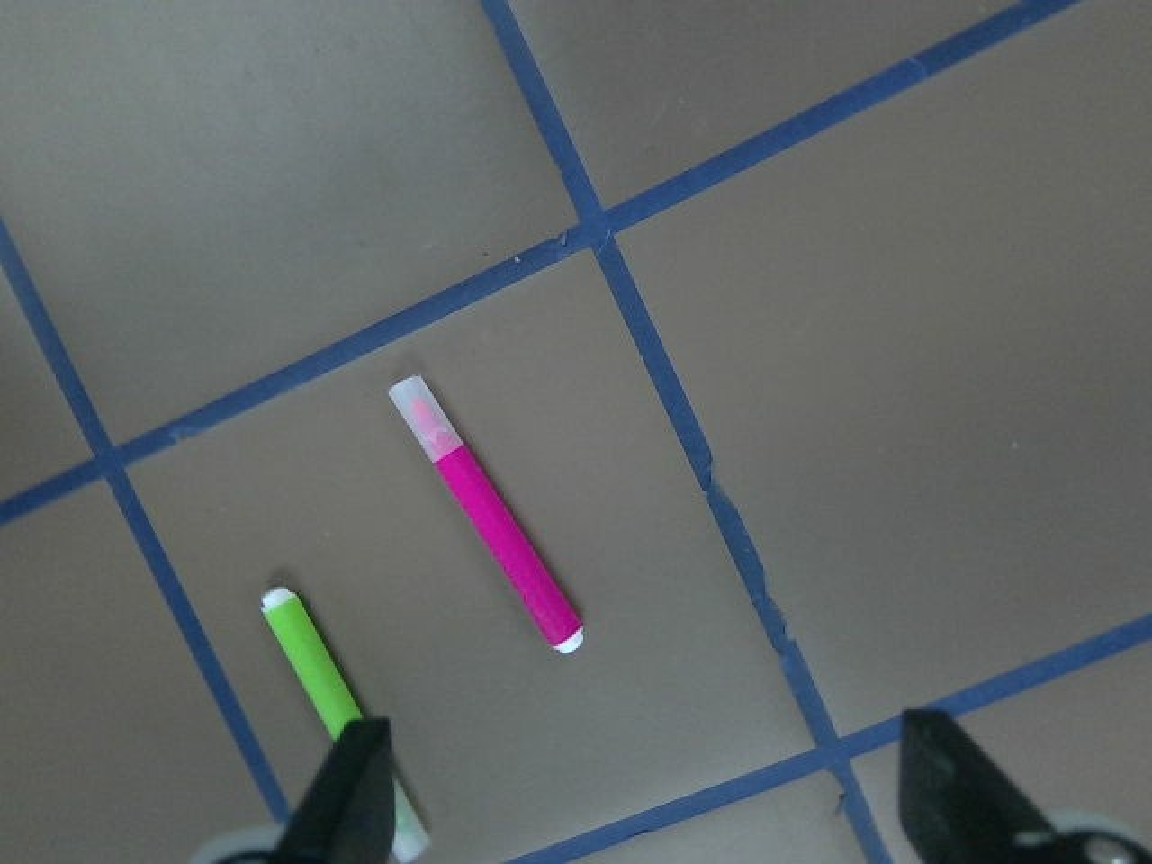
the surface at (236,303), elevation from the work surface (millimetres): 0
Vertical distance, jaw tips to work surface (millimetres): 191
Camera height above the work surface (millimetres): 344
